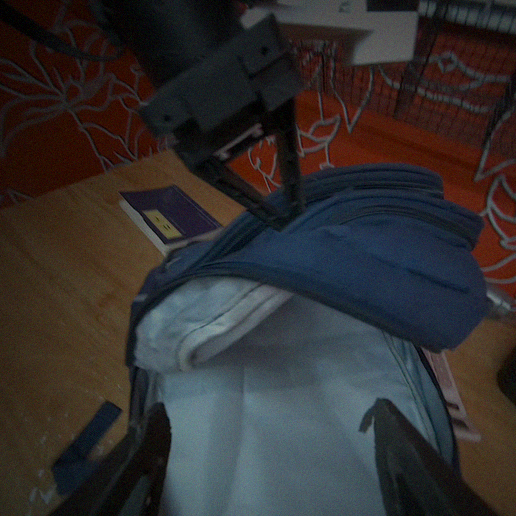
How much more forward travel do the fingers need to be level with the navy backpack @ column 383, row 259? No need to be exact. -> 7 cm
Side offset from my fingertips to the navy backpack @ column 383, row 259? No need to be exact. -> right by 6 cm
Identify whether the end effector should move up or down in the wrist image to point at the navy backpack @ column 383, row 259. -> up
